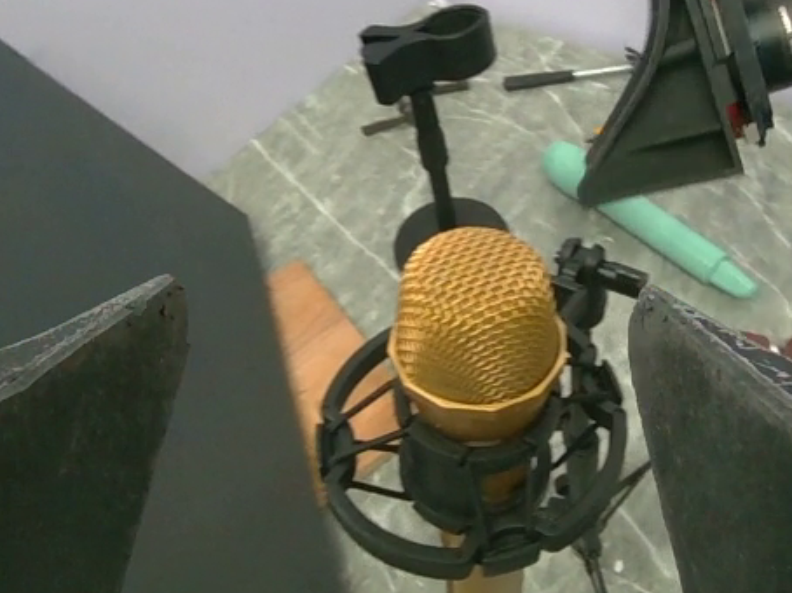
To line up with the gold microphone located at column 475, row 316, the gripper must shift right.
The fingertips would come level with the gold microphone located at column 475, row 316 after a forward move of 1.9cm.
